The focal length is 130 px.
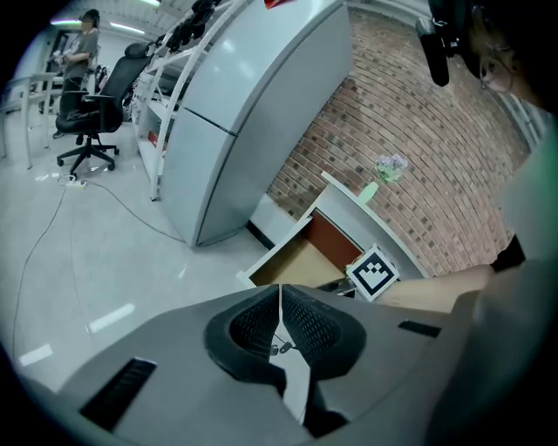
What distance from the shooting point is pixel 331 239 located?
42.6 cm

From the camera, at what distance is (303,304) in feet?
0.23

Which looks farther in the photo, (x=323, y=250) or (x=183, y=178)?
(x=183, y=178)

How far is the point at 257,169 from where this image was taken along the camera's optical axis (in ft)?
2.39

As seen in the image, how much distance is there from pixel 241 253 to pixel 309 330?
3.189ft

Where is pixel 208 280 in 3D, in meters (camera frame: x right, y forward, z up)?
(-0.422, 0.679, -0.355)

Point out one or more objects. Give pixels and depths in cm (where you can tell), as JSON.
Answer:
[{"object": "office chair", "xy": [96, 112]}, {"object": "tall grey cabinet", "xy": [253, 112], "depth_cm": 41.2}]

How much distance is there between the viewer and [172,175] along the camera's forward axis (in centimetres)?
64.3

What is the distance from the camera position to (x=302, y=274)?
0.42 m

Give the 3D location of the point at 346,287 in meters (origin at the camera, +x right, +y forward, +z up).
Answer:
(0.127, 0.221, -0.129)

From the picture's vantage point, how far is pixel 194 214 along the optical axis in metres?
0.60

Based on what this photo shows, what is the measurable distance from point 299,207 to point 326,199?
2.136 ft

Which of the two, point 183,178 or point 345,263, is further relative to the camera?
point 183,178

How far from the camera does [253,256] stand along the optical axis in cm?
100.7

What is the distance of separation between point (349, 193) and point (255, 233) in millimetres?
1006

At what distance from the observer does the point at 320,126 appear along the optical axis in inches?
31.69

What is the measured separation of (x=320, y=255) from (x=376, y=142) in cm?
82.9

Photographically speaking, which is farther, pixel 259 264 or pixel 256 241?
pixel 256 241
